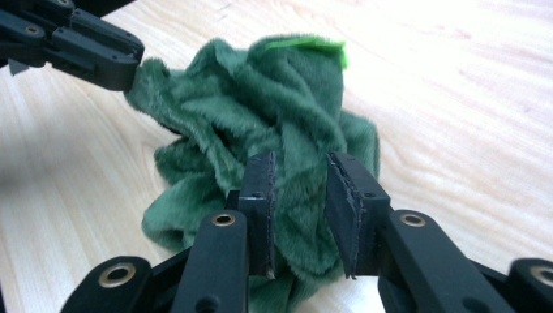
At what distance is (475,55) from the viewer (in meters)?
0.248

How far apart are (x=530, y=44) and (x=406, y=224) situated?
284 mm

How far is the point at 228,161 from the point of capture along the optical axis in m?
0.136

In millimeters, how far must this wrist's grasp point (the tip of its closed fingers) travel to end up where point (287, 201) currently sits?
18

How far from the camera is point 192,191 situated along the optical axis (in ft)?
0.471

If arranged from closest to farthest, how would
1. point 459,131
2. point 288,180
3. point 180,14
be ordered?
point 288,180, point 459,131, point 180,14

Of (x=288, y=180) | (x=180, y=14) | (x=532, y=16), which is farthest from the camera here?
(x=180, y=14)

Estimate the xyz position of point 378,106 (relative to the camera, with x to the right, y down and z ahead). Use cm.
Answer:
(8.4, -4.1, 23.0)

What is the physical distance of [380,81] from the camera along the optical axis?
0.247m

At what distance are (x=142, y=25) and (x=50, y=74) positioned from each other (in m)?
0.128

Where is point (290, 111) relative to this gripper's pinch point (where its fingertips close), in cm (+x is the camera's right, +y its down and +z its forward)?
(-0.2, -2.8, 2.6)

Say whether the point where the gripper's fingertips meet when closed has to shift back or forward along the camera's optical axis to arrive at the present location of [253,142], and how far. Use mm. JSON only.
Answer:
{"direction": "forward", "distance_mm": 32}

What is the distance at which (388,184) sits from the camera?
0.618 ft

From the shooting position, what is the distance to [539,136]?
0.192 meters

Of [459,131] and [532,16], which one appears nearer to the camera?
[459,131]

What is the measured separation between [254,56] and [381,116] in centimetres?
12.1

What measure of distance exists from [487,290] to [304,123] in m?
0.093

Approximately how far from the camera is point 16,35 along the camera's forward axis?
0.451 ft

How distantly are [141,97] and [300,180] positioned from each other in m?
0.114

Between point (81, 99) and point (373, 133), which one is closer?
point (373, 133)

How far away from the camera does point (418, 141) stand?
0.671 ft

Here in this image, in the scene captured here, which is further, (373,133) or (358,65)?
(358,65)

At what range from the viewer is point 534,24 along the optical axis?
0.852 ft

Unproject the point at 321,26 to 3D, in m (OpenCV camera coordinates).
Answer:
(0.050, -0.142, 0.310)

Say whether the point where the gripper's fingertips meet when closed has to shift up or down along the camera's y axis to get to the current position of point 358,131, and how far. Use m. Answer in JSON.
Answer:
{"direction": "up", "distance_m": 0.019}

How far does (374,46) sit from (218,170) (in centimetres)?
22.5

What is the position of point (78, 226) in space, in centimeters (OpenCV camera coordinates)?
(-14.5, 5.2, 20.8)
